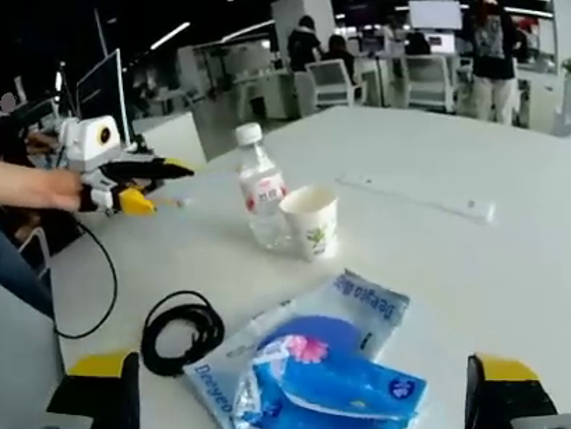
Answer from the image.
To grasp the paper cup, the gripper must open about 6.0 centimetres.
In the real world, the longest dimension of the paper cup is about 9.8 centimetres.
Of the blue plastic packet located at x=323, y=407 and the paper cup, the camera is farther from the paper cup.
